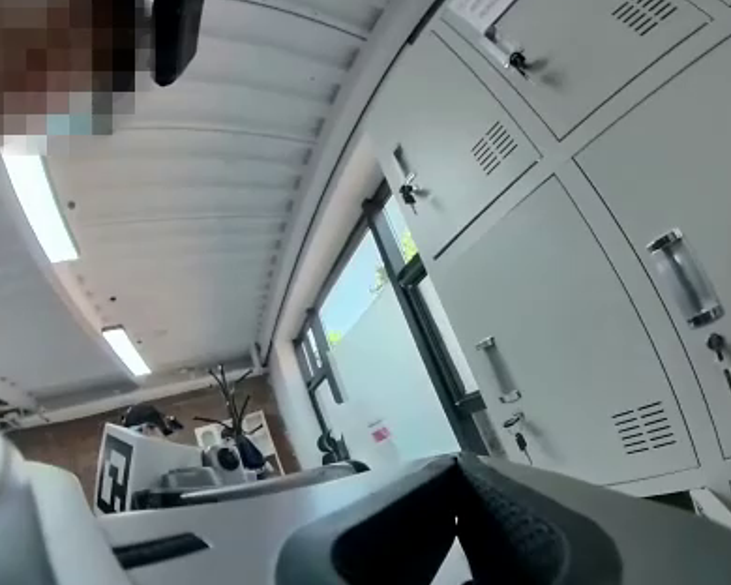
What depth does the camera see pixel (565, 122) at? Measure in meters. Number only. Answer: 0.270
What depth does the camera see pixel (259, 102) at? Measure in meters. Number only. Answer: 1.520
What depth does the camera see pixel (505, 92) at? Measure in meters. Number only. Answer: 0.342
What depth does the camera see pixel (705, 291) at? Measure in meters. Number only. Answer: 0.147
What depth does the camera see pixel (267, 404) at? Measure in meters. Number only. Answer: 4.108
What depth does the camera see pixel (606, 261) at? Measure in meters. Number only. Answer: 0.242
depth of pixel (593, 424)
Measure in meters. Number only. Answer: 0.256
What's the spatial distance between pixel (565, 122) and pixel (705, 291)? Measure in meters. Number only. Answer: 0.264
